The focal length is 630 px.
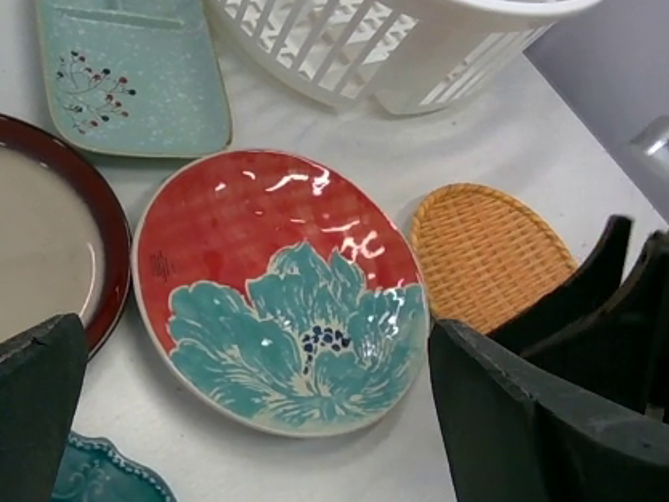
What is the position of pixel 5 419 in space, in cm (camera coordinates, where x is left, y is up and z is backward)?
(5.7, -2.9, -10.3)

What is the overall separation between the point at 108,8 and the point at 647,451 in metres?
0.515

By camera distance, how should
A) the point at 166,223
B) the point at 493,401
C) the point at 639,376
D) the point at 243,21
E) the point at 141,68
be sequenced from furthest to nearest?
the point at 243,21 > the point at 141,68 > the point at 166,223 > the point at 639,376 > the point at 493,401

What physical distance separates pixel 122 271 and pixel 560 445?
1.128 ft

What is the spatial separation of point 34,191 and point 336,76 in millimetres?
270

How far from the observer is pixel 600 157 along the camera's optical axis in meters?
0.734

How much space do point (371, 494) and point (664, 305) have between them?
0.213 metres

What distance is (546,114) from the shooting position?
0.728m

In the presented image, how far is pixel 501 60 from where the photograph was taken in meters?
0.585

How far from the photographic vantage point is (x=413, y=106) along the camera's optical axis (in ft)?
1.948

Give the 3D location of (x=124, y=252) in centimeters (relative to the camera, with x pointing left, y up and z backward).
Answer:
(13.4, -0.1, -39.0)

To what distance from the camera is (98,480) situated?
1.055 ft

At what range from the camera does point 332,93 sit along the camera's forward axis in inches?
21.66

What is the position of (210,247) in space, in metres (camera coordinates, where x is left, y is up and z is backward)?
(0.086, 0.002, -0.430)

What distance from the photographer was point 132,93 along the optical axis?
465 millimetres

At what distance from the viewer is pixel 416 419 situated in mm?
452

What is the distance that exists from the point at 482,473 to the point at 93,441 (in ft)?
0.894

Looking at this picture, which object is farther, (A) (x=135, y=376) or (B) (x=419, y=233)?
(B) (x=419, y=233)

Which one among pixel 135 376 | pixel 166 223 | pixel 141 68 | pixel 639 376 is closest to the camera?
pixel 639 376

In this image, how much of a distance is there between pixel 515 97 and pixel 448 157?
0.163 meters

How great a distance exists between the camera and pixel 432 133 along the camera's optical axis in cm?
61.9

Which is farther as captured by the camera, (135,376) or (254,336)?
(254,336)

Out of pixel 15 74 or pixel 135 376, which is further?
pixel 15 74
